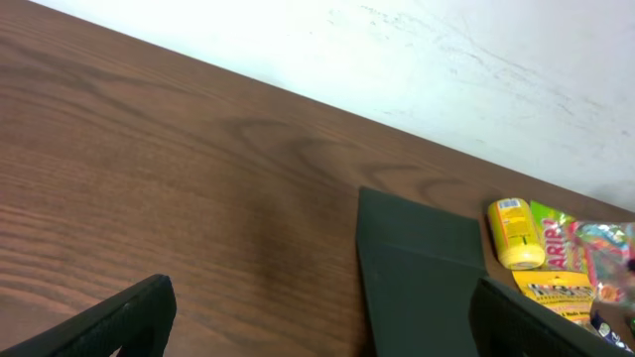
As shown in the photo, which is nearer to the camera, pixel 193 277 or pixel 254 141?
pixel 193 277

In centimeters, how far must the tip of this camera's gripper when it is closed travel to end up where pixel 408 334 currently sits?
26.6

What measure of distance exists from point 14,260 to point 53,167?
98mm

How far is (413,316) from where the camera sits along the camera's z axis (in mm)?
341

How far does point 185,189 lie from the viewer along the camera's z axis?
0.368 metres

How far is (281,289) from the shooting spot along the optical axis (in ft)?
1.148

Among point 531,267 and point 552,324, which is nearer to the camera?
point 552,324

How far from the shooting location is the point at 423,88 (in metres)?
0.496

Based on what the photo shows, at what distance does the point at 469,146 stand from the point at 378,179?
215mm

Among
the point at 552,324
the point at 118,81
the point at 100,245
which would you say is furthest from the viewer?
the point at 118,81

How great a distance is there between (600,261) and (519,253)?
189 millimetres

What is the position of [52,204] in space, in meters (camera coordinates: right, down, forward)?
(-0.266, 0.026, 0.316)

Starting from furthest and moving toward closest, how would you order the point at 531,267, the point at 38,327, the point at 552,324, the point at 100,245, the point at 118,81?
the point at 531,267, the point at 118,81, the point at 100,245, the point at 38,327, the point at 552,324

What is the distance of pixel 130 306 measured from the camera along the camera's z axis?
0.245ft

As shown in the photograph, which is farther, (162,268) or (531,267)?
(531,267)

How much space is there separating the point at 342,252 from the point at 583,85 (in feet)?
1.411

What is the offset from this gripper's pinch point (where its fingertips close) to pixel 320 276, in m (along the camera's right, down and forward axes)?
(0.002, 0.078, 0.276)

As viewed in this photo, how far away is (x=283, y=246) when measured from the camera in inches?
14.72

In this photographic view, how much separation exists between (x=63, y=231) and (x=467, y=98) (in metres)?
0.545

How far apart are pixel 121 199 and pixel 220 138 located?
13.6 centimetres

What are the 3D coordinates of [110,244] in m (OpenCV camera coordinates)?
(-0.207, 0.065, 0.316)

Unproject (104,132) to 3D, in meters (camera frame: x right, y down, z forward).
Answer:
(-0.249, -0.054, 0.369)

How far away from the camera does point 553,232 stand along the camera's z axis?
516 millimetres

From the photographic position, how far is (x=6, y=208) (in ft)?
0.988

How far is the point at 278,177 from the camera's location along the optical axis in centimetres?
41.8

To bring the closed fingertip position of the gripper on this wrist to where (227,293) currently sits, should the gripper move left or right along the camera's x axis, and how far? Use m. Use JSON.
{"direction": "left", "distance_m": 0.094}

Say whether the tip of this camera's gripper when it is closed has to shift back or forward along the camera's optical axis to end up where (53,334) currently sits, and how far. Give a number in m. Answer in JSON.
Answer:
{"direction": "back", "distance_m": 0.035}
